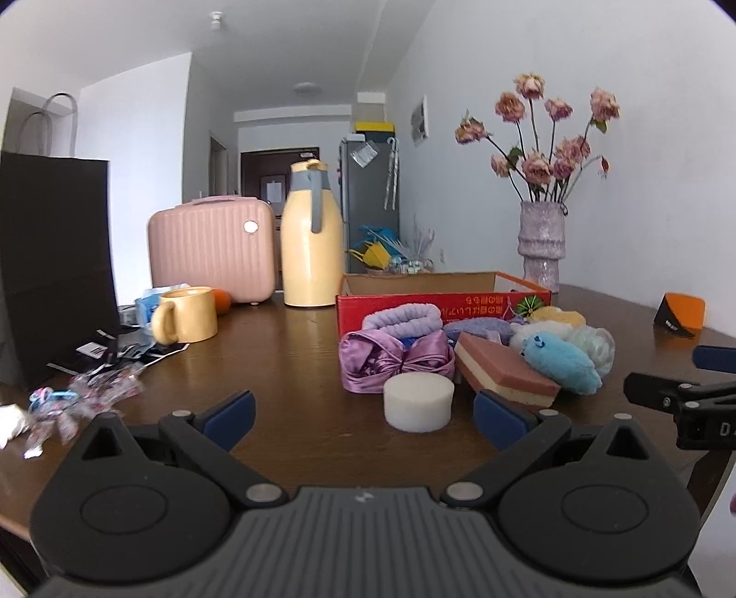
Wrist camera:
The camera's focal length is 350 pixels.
Prompt: how far away is the spot at (579, 129) from the camera in this shot
I need it in cm. Round it. Just the number.
Response: 81

Prompt: how far away is the spot at (186, 231) from the camera in this shot
I need it in cm. Round it. Just the number.
Response: 68

Prompt: how far away is the spot at (349, 25) from the camera in this shot
I need it in cm. Round it. Just the number.
Response: 217

